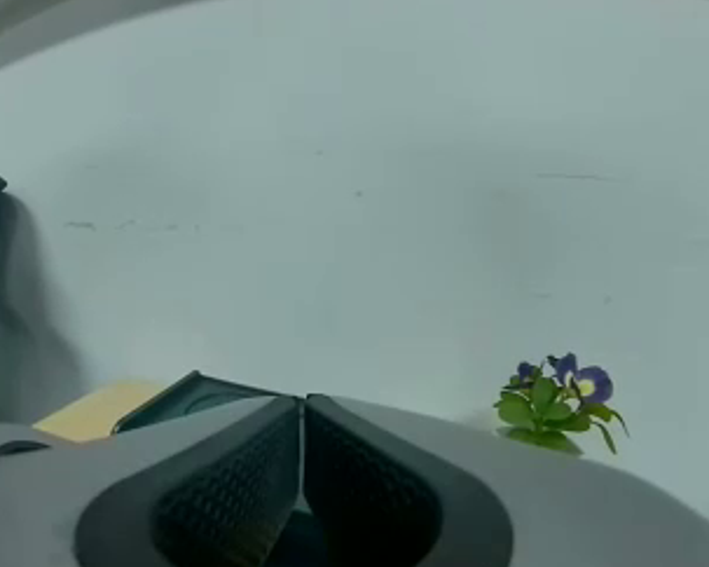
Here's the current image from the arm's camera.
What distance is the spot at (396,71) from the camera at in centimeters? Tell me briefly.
37.9 centimetres or so.

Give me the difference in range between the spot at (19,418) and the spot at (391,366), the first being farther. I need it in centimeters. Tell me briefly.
15.9 centimetres farther.

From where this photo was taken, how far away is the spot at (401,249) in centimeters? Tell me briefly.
Estimated at 41.8 centimetres.

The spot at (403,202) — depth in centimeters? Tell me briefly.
Close to 40.7 centimetres.

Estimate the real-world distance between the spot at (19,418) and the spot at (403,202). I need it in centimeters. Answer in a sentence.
I'd say 95.6 centimetres.

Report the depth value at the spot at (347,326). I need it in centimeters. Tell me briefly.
About 44.3 centimetres from the camera.

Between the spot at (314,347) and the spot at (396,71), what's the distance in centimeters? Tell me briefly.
36.0 centimetres

